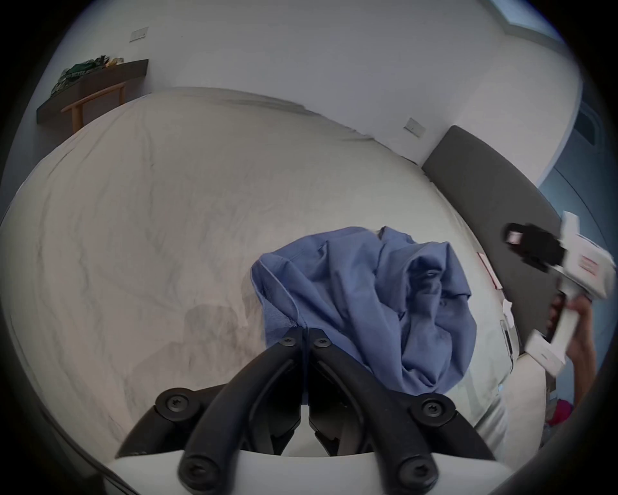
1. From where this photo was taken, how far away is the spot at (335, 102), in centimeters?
92.5 cm
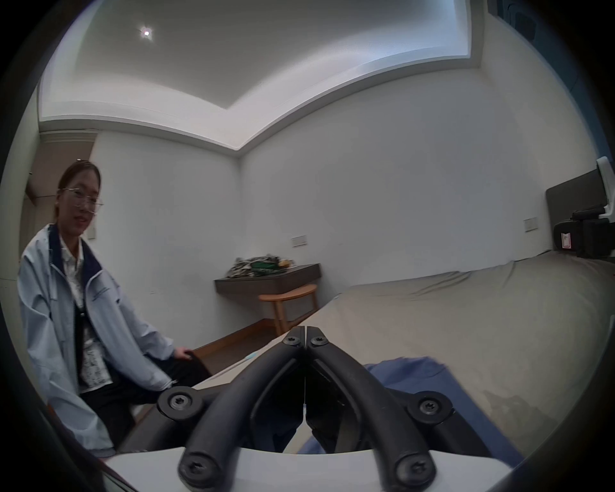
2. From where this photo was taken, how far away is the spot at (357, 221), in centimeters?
149.7 cm
